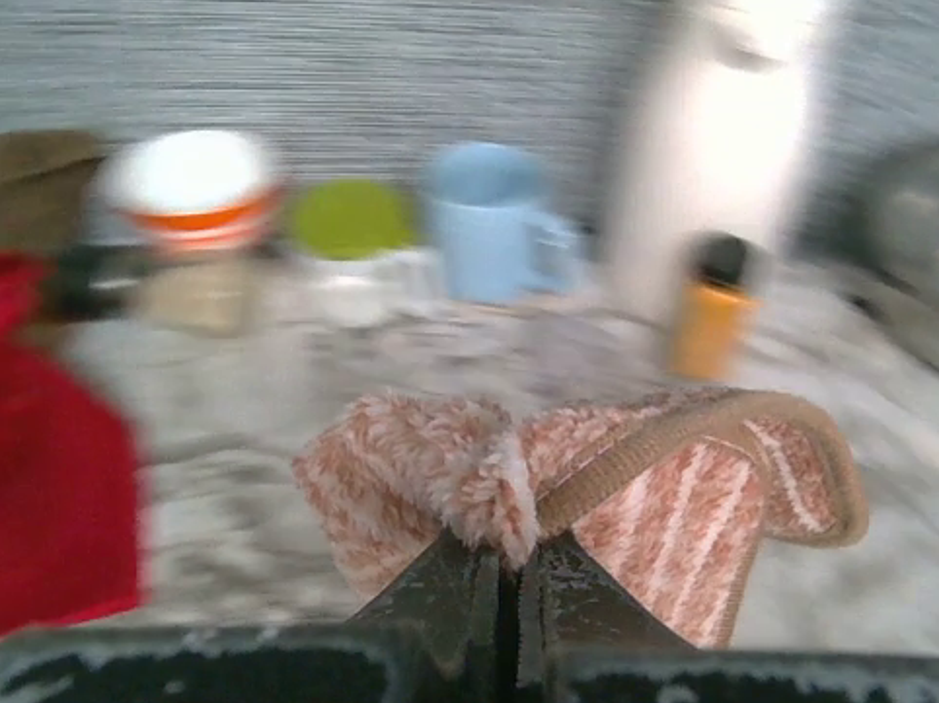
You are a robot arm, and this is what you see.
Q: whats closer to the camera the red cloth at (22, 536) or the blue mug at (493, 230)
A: the red cloth
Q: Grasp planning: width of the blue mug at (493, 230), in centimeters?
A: 9.1 centimeters
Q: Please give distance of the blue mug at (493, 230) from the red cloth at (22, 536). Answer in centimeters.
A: 35.2 centimeters
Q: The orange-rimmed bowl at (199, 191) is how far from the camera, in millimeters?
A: 570 millimeters
